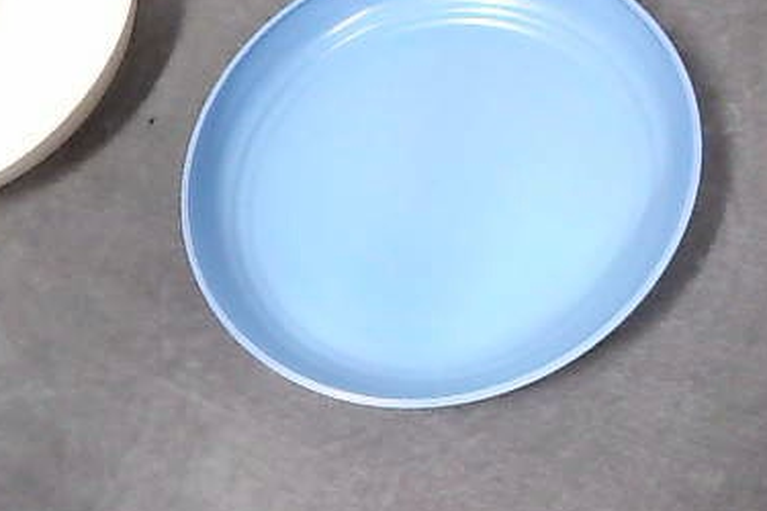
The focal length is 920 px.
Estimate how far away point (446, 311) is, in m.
0.353
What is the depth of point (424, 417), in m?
0.347
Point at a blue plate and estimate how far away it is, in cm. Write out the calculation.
Location: (444, 166)
Opposite edges: (204, 294), (678, 57)
Span in pixels = sqrt((678 - 204)**2 + (294 - 57)**2) = 530 px
Physical span ~ 19.8 cm
Distance = focal length * physical span / span in pixels = 920 * 19.8 / 530 = 34.4 cm
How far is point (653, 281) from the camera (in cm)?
32.0
